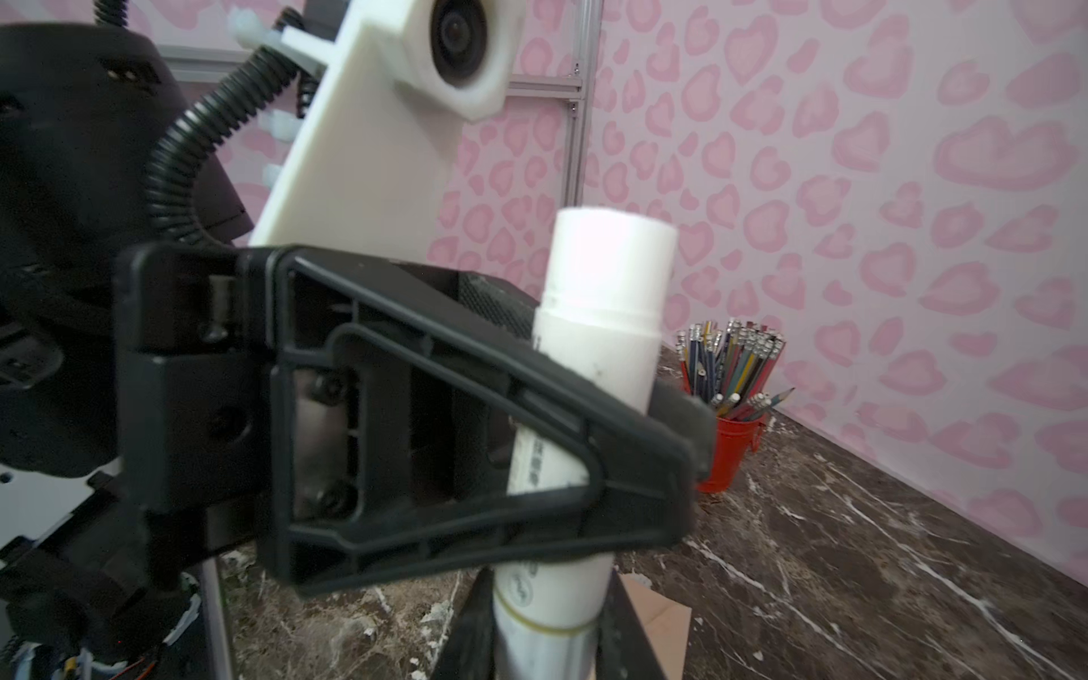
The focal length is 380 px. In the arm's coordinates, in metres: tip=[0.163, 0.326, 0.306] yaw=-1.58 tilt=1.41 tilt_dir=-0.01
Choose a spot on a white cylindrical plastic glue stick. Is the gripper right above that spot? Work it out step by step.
White cylindrical plastic glue stick: pixel (601, 306)
Spot straight below the gripper: (536, 559)
Error right in the picture ≈ 0.010 m
Error up in the picture ≈ 0.010 m
Picture right, in the arm's axes = (cos(yaw), sin(yaw)) = (cos(-1.58), sin(-1.58)) = (-0.009, -1.000)
Picture up, in the arm's axes = (-sin(yaw), cos(yaw)) = (1.000, -0.009)
Move = error right · picture right + error up · picture up = 0.010 · (-0.009, -1.000) + 0.010 · (1.000, -0.009) = (0.010, -0.010) m
Goal = tip + move = (0.163, 0.326) + (0.010, -0.010) = (0.173, 0.316) m
Length of the move = √(0.010² + (-0.010)²) = 0.014 m
Lined up (within 0.02 m)? 0.014 < 0.02, so yes
